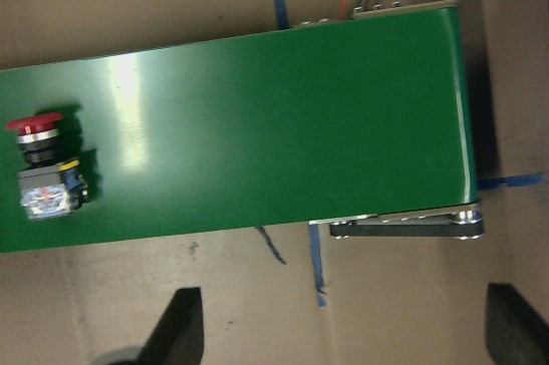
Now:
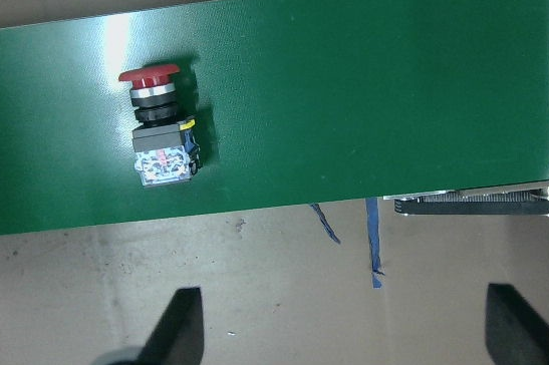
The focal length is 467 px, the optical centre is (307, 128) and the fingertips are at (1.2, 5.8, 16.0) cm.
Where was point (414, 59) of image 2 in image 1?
[327, 99]
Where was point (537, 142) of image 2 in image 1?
[445, 172]
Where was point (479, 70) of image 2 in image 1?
[388, 108]
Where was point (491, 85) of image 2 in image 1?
[400, 121]
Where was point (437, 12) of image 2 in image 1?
[347, 57]
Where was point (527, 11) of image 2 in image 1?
[429, 56]
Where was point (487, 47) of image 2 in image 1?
[394, 88]
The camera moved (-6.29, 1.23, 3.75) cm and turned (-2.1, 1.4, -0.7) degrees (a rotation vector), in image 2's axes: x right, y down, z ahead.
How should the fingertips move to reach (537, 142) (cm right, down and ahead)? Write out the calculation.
Match in image 1: (445, 172)
Lens distortion: small
Without the rotation = (445, 172) rotated by (2.1, -1.4, 0.7) degrees = (432, 156)
Disparity in x = 432 - 537 = -105 px
Pixels from centre = 432 - 307 = 125 px
Depth = (focal length × move right - pixels from centre × move ahead) / disparity = (467 × (-6.29) - 125 × 3.75) / (-105) = (-2937.43 - 468.75) / (-105) = -3406.18 / (-105) = 32.4 cm
Right of the camera = (x - centre x) × depth / focal length = (537 - 307) × 32.4 / 467 = 16.0 cm
Down from the camera = (y - centre y) × depth / focal length = (142 - 128) × 32.4 / 467 = 1.0 cm
Offset = (right, down, depth) - fingertips = (16.0, 1.0, 32.4) - (1.2, 5.8, 16.0) = (14.8, -4.8, 16.4) cm
If I closed now, would that point be between the fingertips? no
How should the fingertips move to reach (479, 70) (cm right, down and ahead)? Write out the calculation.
Match in image 1: (388, 108)
Lens distortion: small
Without the rotation = (388, 108) rotated by (2.1, -1.4, 0.7) degrees = (377, 92)
Disparity in x = 377 - 479 = -102 px
Pixels from centre = 377 - 307 = 70 px
Depth = (focal length × move right - pixels from centre × move ahead) / disparity = (467 × (-6.29) - 70 × 3.75) / (-102) = (-2937.43 - 262.5) / (-102) = -3199.93 / (-102) = 31.4 cm
Right of the camera = (x - centre x) × depth / focal length = (479 - 307) × 31.4 / 467 = 11.6 cm
Down from the camera = (y - centre y) × depth / focal length = (70 - 128) × 31.4 / 467 = -3.9 cm
Offset = (right, down, depth) - fingertips = (11.6, -3.9, 31.4) - (1.2, 5.8, 16.0) = (10.4, -9.7, 15.4) cm
If I closed now, would that point be between the fingertips? no
